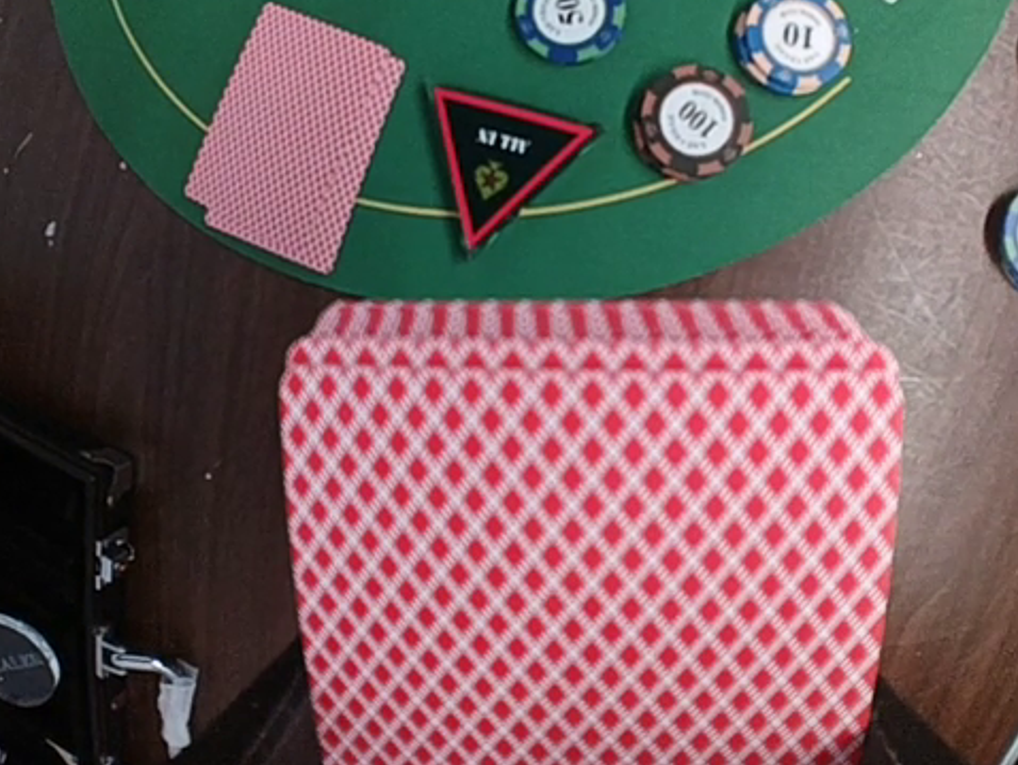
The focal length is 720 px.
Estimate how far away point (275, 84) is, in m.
0.267
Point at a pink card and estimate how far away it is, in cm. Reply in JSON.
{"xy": [286, 152], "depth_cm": 26.8}
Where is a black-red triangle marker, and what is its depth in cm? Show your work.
Position in the image: (505, 148)
Endpoints: (436, 89), (537, 193)
Size in pixels = √((537 - 436)² + (193 - 89)²) = 145 px
Physical size ≈ 5.4 cm
Depth = focal length · physical size / size in pixels = 720 · 5.4 / 145 = 26.8 cm
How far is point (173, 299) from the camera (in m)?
0.281
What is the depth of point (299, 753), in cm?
6.6
